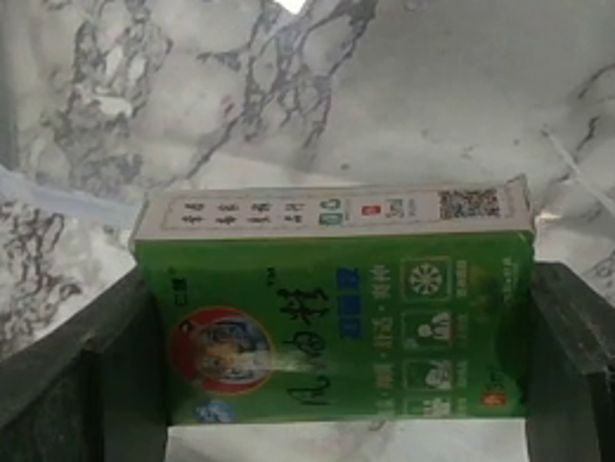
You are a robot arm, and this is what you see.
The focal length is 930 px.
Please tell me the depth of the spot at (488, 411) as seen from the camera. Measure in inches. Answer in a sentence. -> In this image, the depth of the spot at (488, 411) is roughly 5.3 in.
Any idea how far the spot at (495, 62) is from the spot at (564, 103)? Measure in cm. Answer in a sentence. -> In the real scene, the spot at (495, 62) and the spot at (564, 103) are separated by 1.5 cm, point to point.
